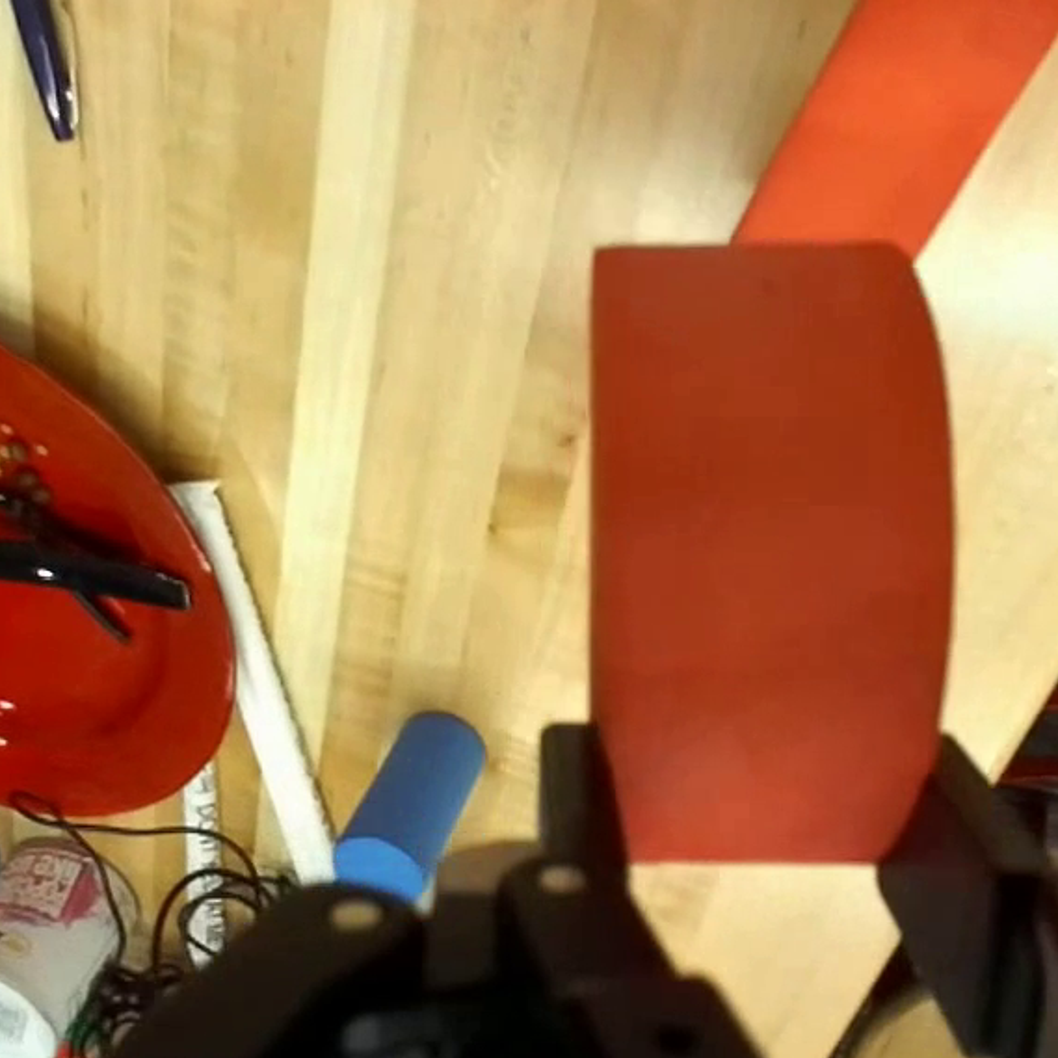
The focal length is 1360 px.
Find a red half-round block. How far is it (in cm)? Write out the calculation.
Location: (772, 558)
Opposite edges: (771, 244), (771, 863)
Size in pixels = 863 - 244 = 619 px
Real size ≈ 7.4 cm
Distance = focal length × real size / size in pixels = 1360 × 7.4 / 619 = 16.3 cm
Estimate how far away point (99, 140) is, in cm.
45.6
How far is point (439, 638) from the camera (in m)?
0.547
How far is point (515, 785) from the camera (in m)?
0.586
